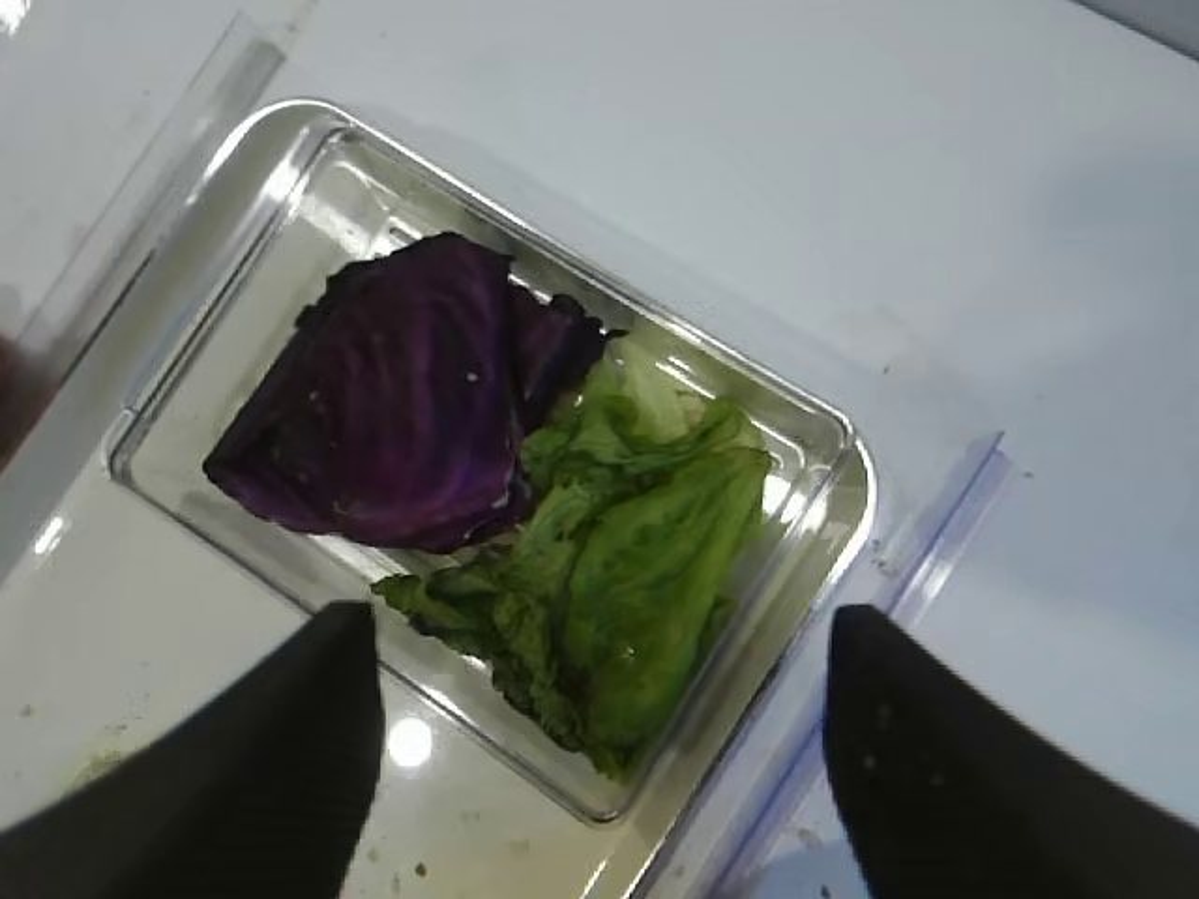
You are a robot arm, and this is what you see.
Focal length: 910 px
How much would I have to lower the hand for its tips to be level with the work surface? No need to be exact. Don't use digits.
eight inches
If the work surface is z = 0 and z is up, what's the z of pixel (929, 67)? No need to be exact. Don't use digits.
zero inches
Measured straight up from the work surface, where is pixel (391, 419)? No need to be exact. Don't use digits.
two inches
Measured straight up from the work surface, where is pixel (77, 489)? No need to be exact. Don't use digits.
zero inches
